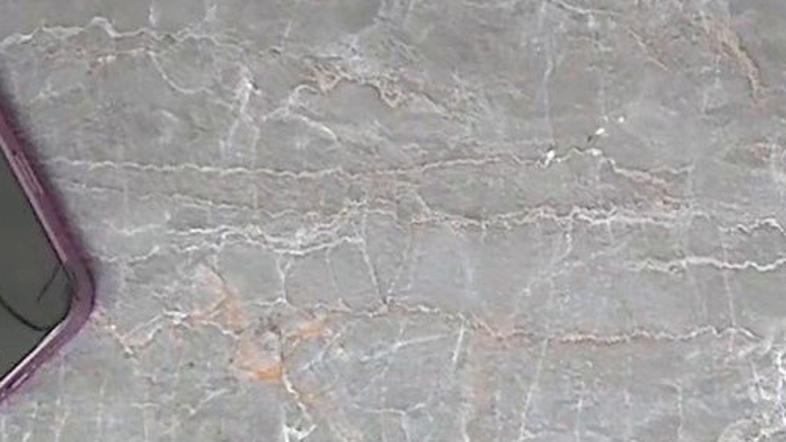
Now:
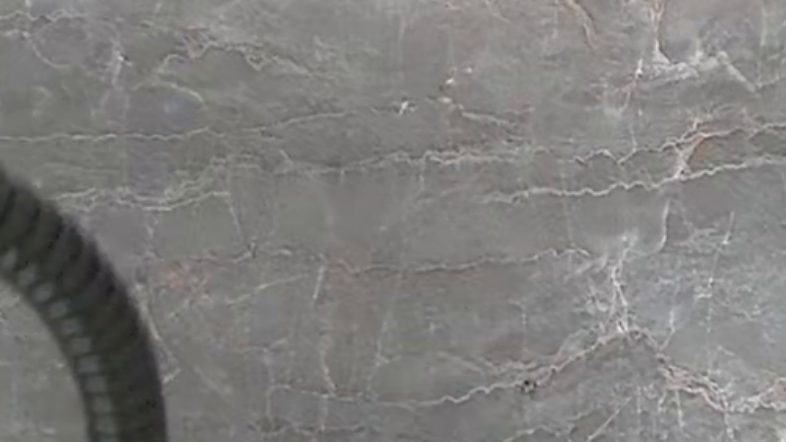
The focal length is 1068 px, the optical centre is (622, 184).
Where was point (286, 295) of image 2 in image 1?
[424, 356]
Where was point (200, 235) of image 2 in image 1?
[333, 284]
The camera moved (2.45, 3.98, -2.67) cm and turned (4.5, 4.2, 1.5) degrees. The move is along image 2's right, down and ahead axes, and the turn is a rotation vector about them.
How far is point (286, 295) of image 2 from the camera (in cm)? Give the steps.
In image 1: (424, 356)
Lens distortion: small, but non-square pixels can throw off triangulation
Depth ≈ 31.9 cm
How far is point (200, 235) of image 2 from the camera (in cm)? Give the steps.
In image 1: (333, 284)
Lens distortion: small
With the camera's turn undone = (333, 284) rotated by (-4.5, -4.2, -1.5) degrees = (247, 382)
Shift in y = 382 - 235 = 147 px
Pixels from centre = 382 - 184 = 198 px
Depth = (focal length · move down - pixels from centre · move ahead) / shift = (1068 · 3.98 - 198 · (-2.67)) / 147 = (4250.64 - (-528.66)) / 147 = 4779.3 / 147 = 32.5 cm
